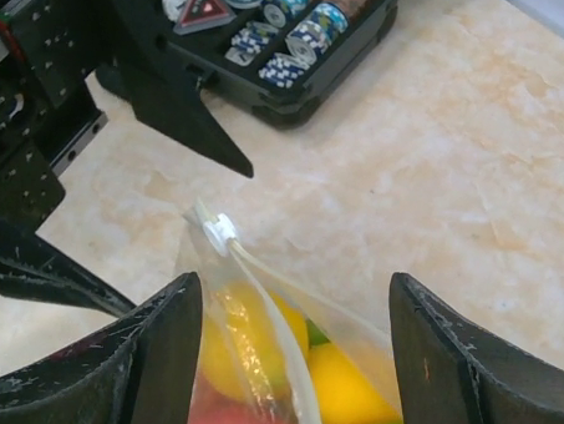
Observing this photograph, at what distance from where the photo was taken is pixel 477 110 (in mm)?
542

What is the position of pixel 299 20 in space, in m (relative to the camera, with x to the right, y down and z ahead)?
(0.018, -0.195, 0.549)

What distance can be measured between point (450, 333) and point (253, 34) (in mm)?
498

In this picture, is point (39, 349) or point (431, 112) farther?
point (431, 112)

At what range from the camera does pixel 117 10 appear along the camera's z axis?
23.5cm

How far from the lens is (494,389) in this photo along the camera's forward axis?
7.0cm

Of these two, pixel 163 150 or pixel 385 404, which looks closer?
pixel 385 404

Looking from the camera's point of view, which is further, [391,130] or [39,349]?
[391,130]

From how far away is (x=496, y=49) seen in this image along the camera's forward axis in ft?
1.921

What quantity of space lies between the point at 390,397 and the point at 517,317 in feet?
0.570

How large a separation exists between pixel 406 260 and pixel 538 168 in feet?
0.537

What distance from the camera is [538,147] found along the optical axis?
1.683ft

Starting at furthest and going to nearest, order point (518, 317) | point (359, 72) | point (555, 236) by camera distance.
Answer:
point (359, 72), point (555, 236), point (518, 317)

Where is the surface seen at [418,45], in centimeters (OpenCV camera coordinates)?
(15.4, -18.7, 59.7)

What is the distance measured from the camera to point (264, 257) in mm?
474

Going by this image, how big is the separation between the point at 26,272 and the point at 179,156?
0.322 meters

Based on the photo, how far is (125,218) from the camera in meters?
0.506

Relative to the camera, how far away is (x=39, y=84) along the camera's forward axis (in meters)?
0.237

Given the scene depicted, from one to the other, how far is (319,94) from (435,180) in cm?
14.2

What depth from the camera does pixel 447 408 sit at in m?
0.088

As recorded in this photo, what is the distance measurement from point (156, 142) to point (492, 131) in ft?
1.108

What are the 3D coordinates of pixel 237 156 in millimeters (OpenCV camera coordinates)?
(-23, -29, 284)

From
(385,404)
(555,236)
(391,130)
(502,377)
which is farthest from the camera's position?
(391,130)
